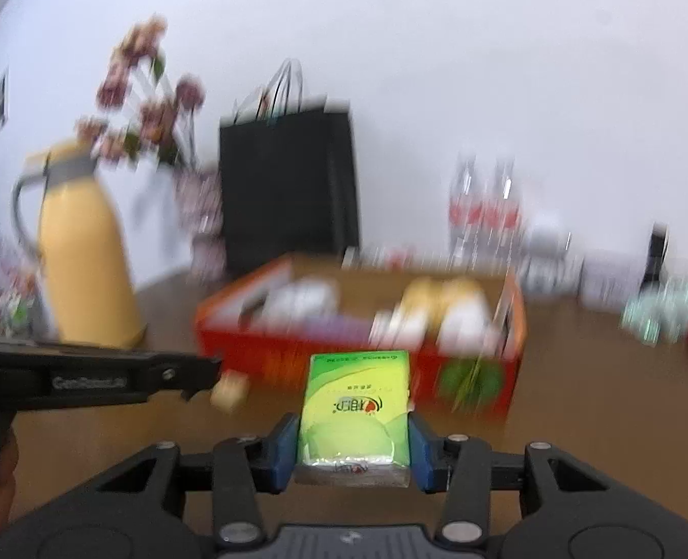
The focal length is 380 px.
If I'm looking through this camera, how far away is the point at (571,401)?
The camera sees the point at (571,401) at a depth of 30 centimetres.

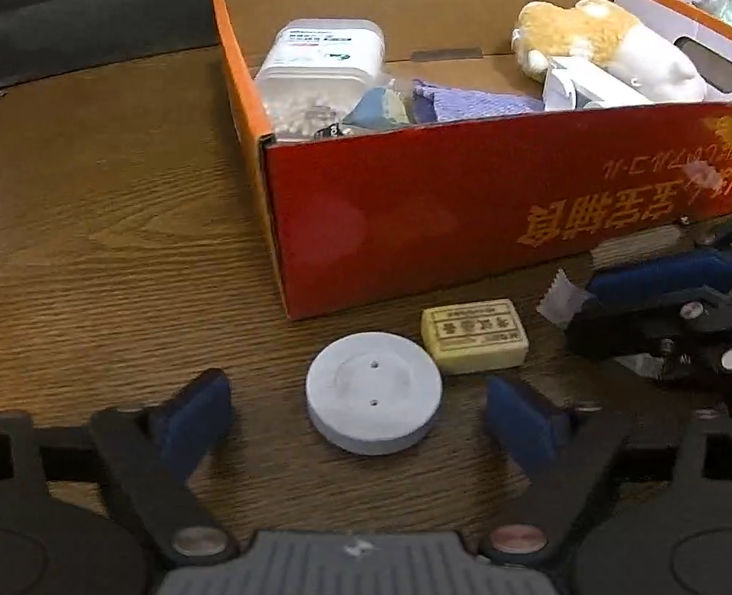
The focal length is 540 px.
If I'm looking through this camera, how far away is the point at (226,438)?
The camera sees the point at (226,438) at a depth of 15 centimetres.

